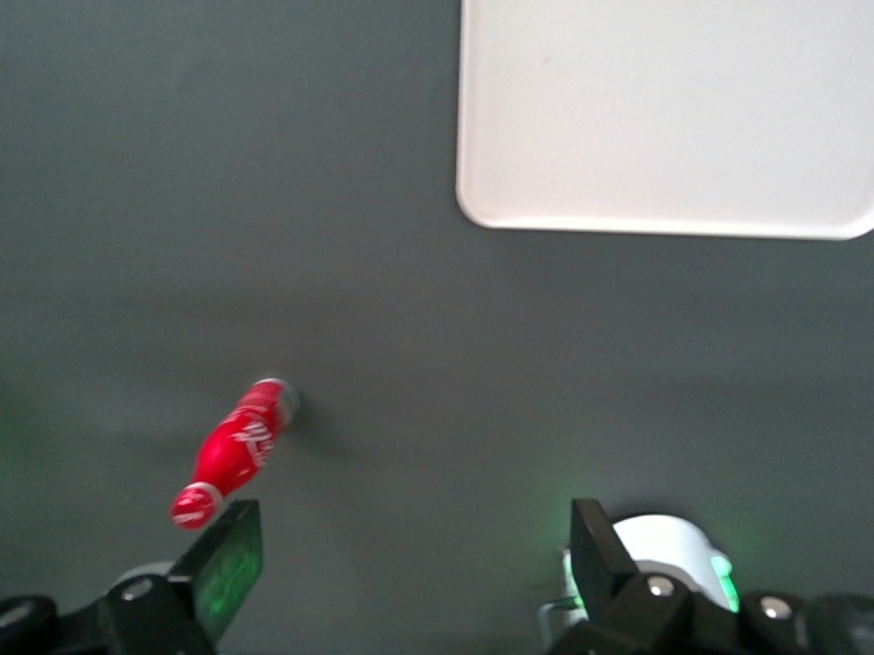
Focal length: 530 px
From the viewpoint of this photo, the bottle is forty-five centimetres away.
The true width of the bottle is five centimetres.
